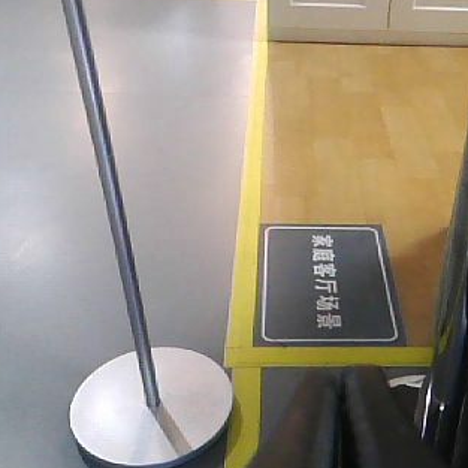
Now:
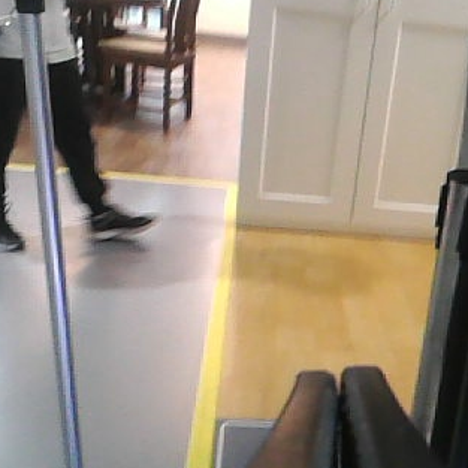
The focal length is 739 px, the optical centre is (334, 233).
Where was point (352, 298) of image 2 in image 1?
[391, 106]
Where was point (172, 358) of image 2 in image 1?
[213, 168]
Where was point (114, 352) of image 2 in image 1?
[155, 164]
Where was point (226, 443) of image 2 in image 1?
[271, 245]
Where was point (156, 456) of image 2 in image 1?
[205, 257]
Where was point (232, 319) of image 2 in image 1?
[270, 130]
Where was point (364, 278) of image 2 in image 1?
[403, 86]
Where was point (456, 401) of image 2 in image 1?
out of view
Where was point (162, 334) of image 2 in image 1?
[201, 146]
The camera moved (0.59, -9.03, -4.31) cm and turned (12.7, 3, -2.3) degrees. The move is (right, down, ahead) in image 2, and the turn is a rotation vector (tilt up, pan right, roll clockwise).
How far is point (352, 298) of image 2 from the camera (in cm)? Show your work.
In image 1: (391, 106)
Lens distortion: small
Without the rotation = (391, 106) rotated by (-12.7, -3, 2.3) degrees = (353, 273)
Shift in y = 273 − 298 = -25 px
Pixels from centre = 273 − 233 = 40 px
Depth = (focal length × move down − pixels from centre × move ahead) ÷ shift = (739 × (-9.03) − 40 × (-4.31)) ÷ (-25) = (-6673.17 − (-172.4)) ÷ (-25) = -6500.77 ÷ (-25) = 260.0 cm
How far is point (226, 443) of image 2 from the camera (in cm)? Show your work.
In image 1: (271, 245)
Lens distortion: small
Without the rotation = (271, 245) rotated by (-12.7, -3, 2.3) degrees = (225, 409)
Shift in y = 409 − 443 = -34 px
Pixels from centre = 409 − 233 = 176 px
Depth = (focal length × move down − pixels from centre × move ahead) ÷ shift = (739 × (-9.03) − 176 × (-4.31)) ÷ (-34) = (-6673.17 − (-758.56)) ÷ (-34) = -5914.61 ÷ (-34) = 174.0 cm
